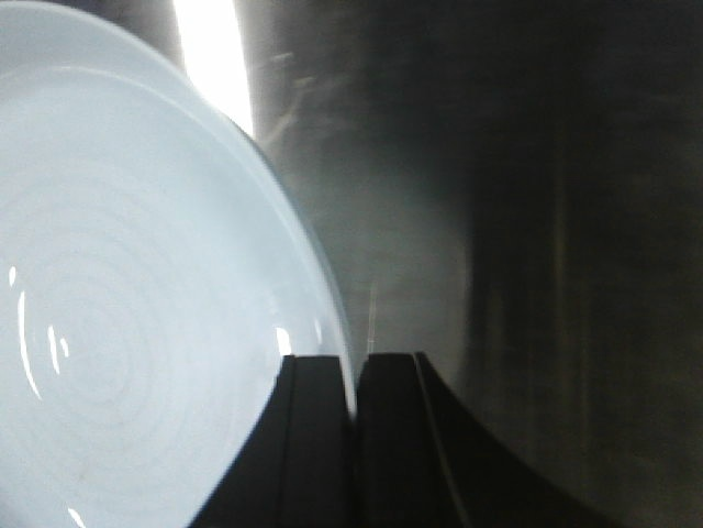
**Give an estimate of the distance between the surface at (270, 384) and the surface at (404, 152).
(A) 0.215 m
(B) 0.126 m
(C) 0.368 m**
B

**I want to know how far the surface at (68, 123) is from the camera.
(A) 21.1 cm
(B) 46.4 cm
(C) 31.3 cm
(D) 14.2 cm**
D

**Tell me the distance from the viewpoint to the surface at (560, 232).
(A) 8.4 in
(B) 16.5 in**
A

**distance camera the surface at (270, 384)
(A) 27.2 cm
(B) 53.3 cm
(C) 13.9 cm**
C

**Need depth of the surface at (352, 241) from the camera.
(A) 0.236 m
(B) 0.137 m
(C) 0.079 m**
A

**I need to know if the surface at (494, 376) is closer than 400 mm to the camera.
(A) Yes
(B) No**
A

